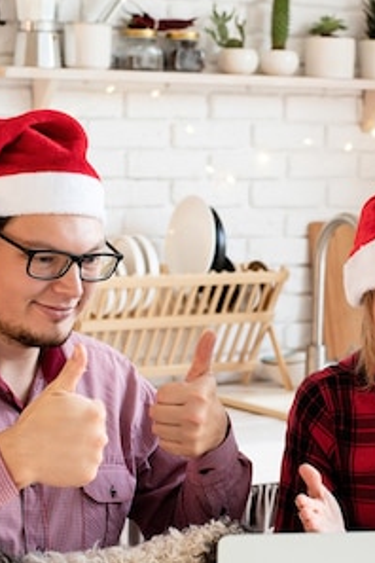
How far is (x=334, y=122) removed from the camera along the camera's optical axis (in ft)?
13.9

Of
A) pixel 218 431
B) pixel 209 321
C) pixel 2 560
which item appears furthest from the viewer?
pixel 209 321

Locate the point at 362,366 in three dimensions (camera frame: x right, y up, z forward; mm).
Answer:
(277, -135, 2470)

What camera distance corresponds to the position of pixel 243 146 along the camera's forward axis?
4.13 m

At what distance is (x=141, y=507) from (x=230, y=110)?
178 cm

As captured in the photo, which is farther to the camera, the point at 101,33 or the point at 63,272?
the point at 101,33

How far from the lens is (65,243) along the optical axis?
2323mm

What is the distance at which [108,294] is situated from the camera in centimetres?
360

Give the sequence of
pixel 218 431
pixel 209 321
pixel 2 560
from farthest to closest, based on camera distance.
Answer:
pixel 209 321 > pixel 218 431 > pixel 2 560

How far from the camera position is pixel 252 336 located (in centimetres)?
393

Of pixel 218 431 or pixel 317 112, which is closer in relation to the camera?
pixel 218 431

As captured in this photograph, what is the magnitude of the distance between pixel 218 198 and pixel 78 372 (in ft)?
7.40

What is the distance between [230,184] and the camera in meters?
4.11

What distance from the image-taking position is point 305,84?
13.3 ft

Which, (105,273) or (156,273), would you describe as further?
(156,273)

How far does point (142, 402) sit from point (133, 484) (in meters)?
0.14

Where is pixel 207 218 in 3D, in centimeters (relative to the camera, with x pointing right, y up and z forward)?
(5, 15, 384)

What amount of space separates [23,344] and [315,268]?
187 cm

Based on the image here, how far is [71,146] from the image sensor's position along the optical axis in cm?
242

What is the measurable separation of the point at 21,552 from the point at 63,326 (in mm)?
330

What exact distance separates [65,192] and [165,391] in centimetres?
33

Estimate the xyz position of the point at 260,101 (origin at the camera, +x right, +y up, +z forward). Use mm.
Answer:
(193, 478, 4149)

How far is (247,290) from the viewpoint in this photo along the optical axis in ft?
13.1
